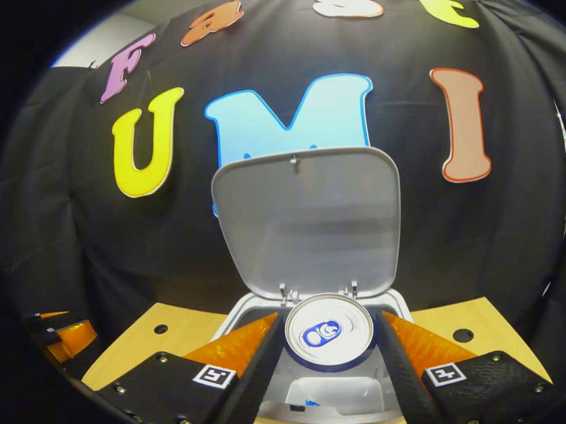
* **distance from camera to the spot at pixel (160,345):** 50.8 centimetres
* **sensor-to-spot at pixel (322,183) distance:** 19.4 centimetres
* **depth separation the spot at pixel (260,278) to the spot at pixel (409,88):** 7.6 centimetres
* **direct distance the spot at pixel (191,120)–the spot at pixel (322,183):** 42.7 centimetres
